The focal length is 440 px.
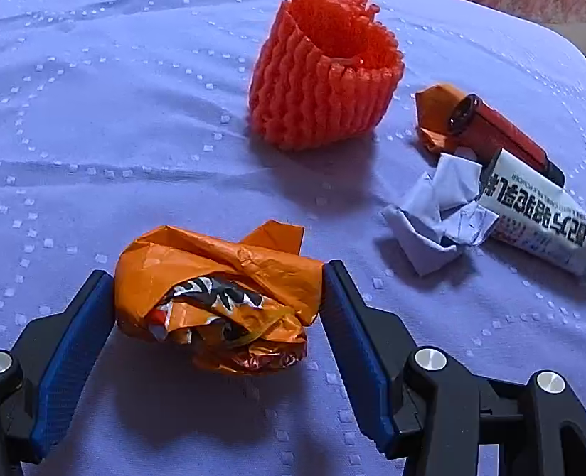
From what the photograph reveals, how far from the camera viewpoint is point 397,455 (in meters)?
0.072

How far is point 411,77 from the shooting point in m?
0.248

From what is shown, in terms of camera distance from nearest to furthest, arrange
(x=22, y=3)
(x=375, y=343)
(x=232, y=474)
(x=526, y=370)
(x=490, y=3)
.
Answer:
(x=375, y=343), (x=232, y=474), (x=526, y=370), (x=22, y=3), (x=490, y=3)

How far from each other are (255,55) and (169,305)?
0.178 m

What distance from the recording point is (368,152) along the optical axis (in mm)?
200

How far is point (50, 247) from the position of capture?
13.7 centimetres

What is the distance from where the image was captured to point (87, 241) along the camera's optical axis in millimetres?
142

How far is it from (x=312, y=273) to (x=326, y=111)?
0.247ft

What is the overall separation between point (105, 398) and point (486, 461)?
12.8 centimetres

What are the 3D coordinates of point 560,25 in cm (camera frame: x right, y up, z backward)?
(82.3, 56.1, -99.6)

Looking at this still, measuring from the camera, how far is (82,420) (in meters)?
0.109

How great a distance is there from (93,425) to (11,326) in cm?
4.3

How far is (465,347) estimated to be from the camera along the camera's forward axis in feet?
0.496

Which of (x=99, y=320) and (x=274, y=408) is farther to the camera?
(x=274, y=408)

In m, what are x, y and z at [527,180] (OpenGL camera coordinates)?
(0.108, 0.022, -0.178)

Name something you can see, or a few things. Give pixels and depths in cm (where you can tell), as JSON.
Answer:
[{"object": "crumpled orange wrapper", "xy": [210, 309], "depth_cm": 9.9}, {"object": "red foam net", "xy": [324, 74]}, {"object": "red bottle", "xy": [495, 131], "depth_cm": 18.5}, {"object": "white-and-silver packet", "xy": [545, 224], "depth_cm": 17.2}]

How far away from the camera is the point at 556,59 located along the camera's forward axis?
32.3 centimetres

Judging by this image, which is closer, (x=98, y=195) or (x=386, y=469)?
(x=386, y=469)
